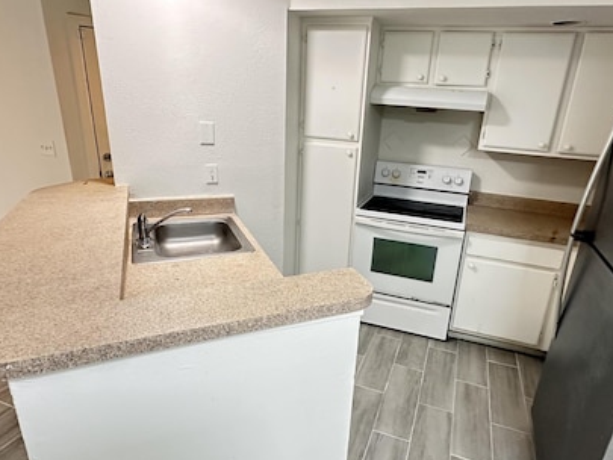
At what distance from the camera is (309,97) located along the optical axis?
2535 mm

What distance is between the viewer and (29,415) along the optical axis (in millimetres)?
840

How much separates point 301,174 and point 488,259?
1.36m

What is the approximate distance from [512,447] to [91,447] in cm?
181

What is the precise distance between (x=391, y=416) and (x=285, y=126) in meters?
1.78

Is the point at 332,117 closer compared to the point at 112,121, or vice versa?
the point at 112,121

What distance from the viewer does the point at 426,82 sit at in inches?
98.4

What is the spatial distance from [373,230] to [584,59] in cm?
159

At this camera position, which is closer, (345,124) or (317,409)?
(317,409)

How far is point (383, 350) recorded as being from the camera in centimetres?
248

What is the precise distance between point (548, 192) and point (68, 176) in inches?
140

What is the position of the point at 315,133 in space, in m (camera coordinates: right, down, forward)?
(0.07, -0.64, 2.59)

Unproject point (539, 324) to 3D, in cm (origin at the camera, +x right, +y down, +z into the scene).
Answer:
(147, 60, 228)

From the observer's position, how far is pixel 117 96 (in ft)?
6.66

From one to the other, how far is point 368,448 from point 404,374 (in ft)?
1.98

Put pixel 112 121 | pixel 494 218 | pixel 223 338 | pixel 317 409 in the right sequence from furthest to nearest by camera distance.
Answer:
pixel 494 218 → pixel 112 121 → pixel 317 409 → pixel 223 338

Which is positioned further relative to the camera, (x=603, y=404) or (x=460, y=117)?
(x=460, y=117)

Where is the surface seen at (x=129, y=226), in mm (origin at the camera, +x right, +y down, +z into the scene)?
(-845, -14, 1909)

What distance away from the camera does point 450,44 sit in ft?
7.85

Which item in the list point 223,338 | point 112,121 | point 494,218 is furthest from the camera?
point 494,218

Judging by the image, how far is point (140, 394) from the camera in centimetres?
91

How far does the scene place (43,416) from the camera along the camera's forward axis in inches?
33.5

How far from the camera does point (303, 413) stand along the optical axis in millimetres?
1110
